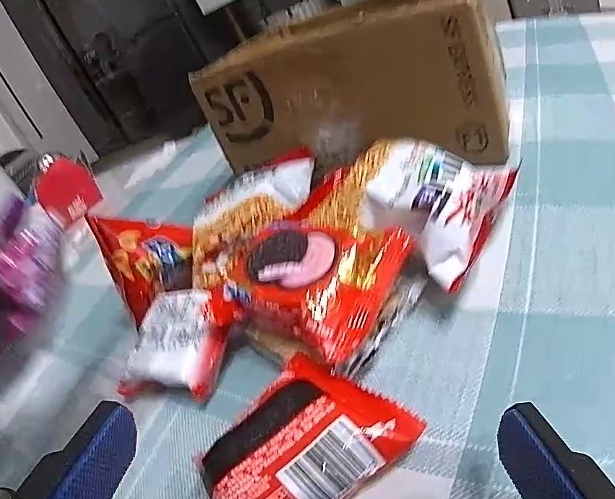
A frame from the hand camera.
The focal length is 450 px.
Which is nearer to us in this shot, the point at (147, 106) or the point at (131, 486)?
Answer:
The point at (131, 486) is nearer the lens.
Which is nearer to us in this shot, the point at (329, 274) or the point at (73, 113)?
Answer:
The point at (329, 274) is nearer the lens.
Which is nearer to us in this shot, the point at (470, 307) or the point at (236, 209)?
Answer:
The point at (470, 307) is nearer the lens.
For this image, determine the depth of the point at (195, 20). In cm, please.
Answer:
Its depth is about 192.3 cm.
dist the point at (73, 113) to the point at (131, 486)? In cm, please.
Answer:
They're about 312.9 cm apart.
